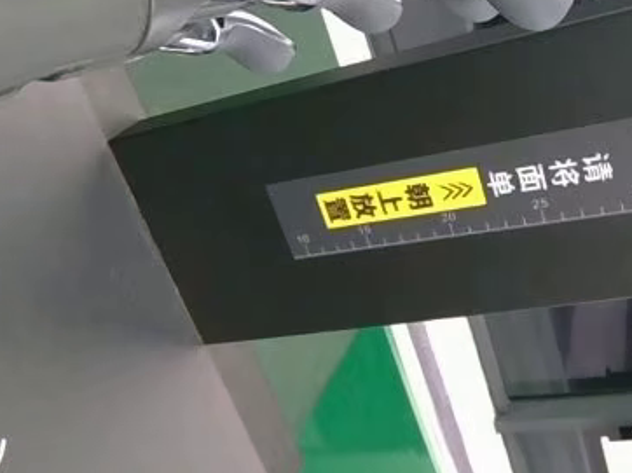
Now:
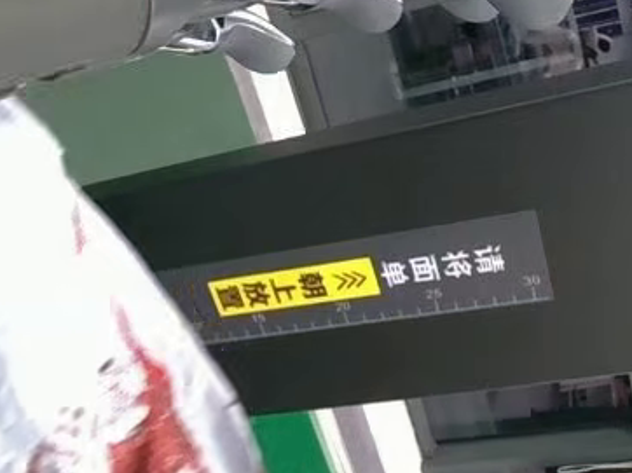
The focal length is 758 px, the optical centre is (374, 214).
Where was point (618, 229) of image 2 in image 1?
out of view
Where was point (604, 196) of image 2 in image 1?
out of view
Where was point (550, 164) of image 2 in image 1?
out of view
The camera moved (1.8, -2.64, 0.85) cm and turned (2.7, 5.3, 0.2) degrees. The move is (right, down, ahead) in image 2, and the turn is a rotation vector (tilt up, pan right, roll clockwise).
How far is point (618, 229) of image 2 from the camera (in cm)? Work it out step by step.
Match in image 1: out of view, so can't triangulate
Depth ≈ 33.8 cm
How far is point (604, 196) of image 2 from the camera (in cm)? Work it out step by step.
Match in image 1: out of view, so can't triangulate
Depth ≈ 33.4 cm
